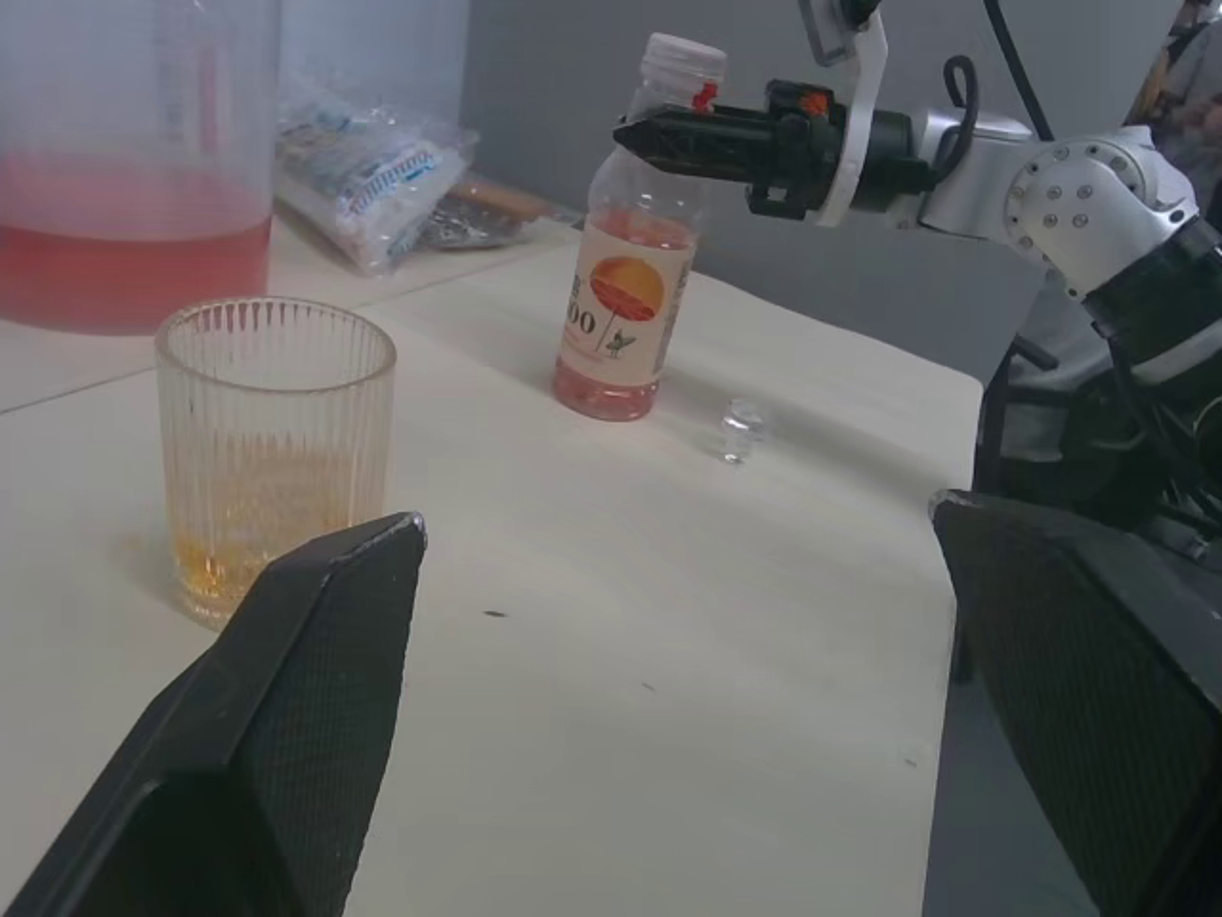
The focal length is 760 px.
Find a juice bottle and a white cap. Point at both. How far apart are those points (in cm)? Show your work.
Juice bottle: at (646, 214), depth ≈ 38.8 cm
White cap: at (676, 62), depth ≈ 36.0 cm
Difference across the image ≈ 6.7 cm
Depth difference = 38.8 - 36.0 = 2.8 cm
Total distance = √(difference across the image² + depth difference²) = √(6.7² + 2.8²) = 7.3 cm
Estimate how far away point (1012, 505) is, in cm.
8.9
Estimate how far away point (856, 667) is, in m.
0.303
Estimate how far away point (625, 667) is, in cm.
27.3
